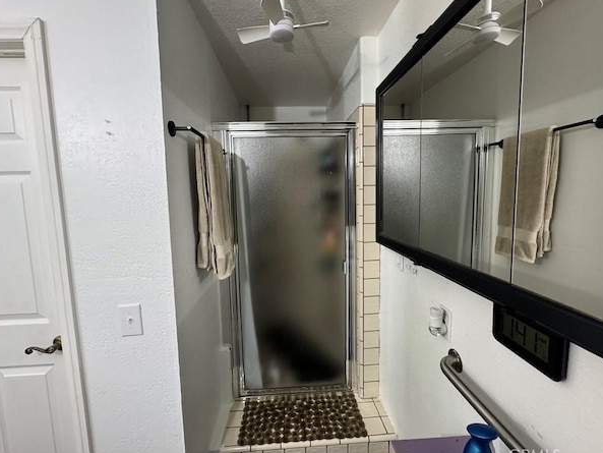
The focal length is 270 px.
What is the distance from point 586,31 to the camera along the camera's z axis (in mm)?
479

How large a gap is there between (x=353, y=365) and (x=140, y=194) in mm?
1802

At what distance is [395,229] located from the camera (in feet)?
4.33

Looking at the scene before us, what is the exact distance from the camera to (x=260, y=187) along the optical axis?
1.85 meters

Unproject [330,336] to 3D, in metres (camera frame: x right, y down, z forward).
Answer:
(0.21, 0.80, 2.01)

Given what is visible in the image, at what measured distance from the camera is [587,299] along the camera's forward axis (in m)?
0.49

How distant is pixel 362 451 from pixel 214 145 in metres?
1.88

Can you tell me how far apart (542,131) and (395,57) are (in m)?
1.09

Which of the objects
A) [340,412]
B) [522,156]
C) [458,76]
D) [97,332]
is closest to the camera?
[522,156]

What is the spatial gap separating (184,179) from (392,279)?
124cm

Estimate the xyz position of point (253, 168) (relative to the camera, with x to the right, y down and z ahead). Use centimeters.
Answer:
(-33, -40, 184)

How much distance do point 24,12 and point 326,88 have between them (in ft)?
6.80

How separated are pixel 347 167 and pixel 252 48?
0.99 m

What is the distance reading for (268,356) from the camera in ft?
6.59

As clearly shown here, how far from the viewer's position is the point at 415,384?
4.38 ft

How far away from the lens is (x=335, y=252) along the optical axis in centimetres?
193

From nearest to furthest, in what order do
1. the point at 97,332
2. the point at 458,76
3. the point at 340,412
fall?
the point at 458,76 < the point at 97,332 < the point at 340,412

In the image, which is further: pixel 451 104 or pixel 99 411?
pixel 99 411

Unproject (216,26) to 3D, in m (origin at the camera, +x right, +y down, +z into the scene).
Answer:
(-0.48, -1.13, 1.51)

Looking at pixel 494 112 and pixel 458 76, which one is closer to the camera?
pixel 494 112

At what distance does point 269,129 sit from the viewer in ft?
5.91

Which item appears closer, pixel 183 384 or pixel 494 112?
pixel 494 112

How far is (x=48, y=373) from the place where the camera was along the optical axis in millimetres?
1123
